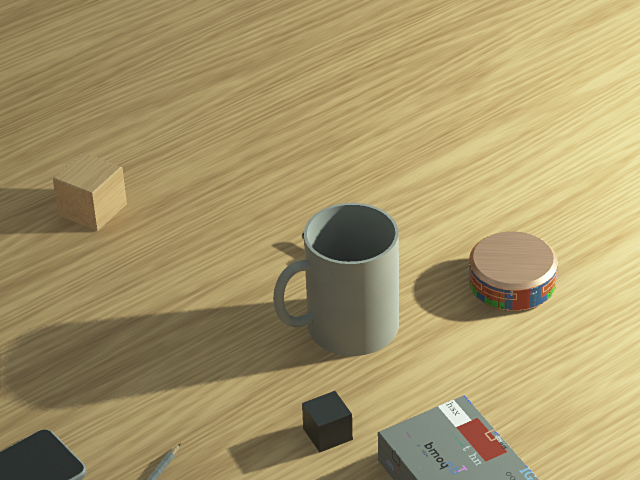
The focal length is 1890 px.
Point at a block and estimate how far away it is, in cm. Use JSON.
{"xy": [327, 421], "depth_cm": 165.5}
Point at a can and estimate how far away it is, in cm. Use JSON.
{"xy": [512, 271], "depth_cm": 179.7}
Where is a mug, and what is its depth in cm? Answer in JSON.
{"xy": [347, 290], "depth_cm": 171.2}
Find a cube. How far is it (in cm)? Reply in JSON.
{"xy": [90, 191], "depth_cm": 188.4}
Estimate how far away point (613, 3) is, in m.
2.204
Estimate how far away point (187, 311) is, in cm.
181.9
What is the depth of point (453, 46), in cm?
214.7
